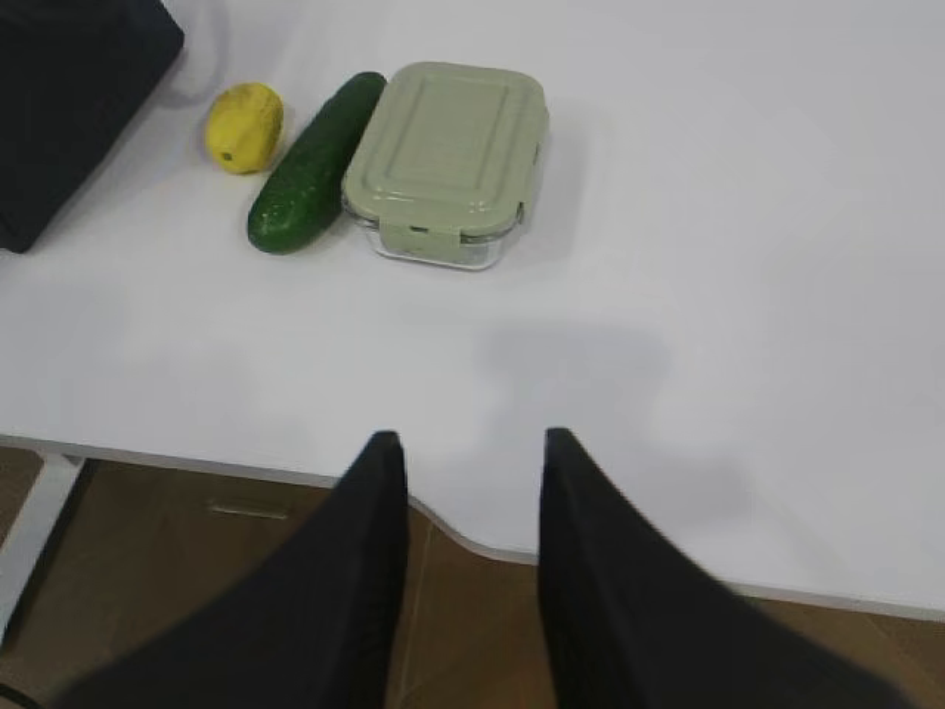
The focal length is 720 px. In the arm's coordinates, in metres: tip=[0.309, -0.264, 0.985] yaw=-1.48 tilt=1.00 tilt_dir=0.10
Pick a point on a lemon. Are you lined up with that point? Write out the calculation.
Lemon: at (244, 129)
Spot straight below the gripper: (467, 673)
Error right in the picture: about -0.139 m
Error up in the picture: about 0.317 m
Picture right, in the arm's axes = (cos(yaw), sin(yaw)) = (cos(-1.48), sin(-1.48)) = (0.091, -0.996)
Picture up, in the arm's axes = (-sin(yaw), cos(yaw)) = (0.996, 0.091)
Move = error right * picture right + error up * picture up = -0.139 * (0.091, -0.996) + 0.317 * (0.996, 0.091) = (0.303, 0.167) m
Target = tip + move = (0.309, -0.264) + (0.303, 0.167) = (0.612, -0.097) m
Distance to move = sqrt(0.303^2 + 0.167^2) = 0.346 m
Lined up (within 0.02 m)? 0.346 >= 0.02, so no
